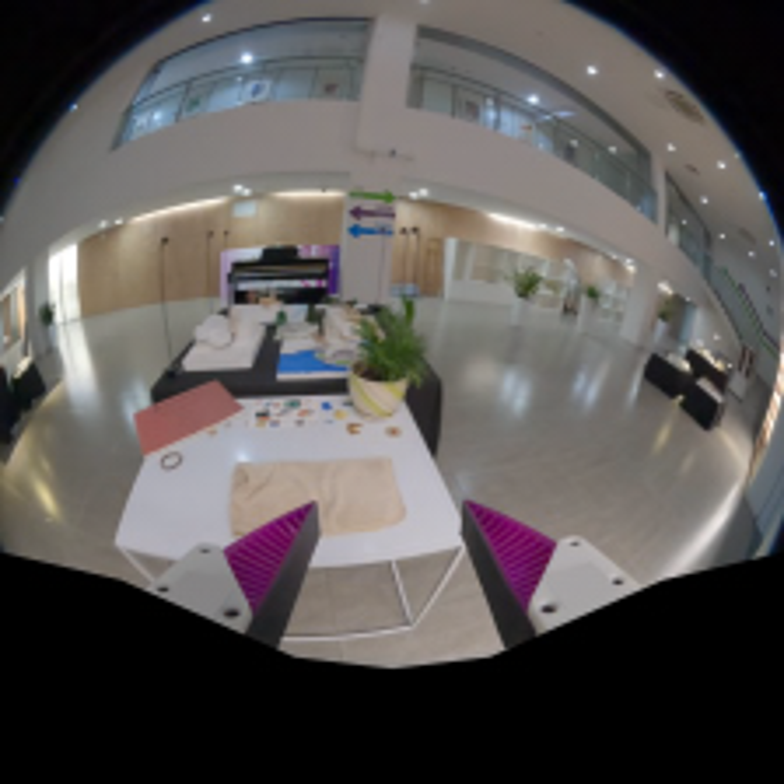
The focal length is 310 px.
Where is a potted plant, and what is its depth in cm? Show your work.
Pixel: (390, 362)
Edge pixels: (388, 309), (388, 414)
Span in pixels = 414 - 309 = 105 px
Actual span ~ 30.4 cm
Distance = focal length * actual span / span in pixels = 310 * 30.4 / 105 = 89.8 cm
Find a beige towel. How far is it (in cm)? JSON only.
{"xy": [355, 495], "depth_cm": 65.0}
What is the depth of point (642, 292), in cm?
534.0
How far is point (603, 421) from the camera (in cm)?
262.8
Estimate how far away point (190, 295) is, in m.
4.852
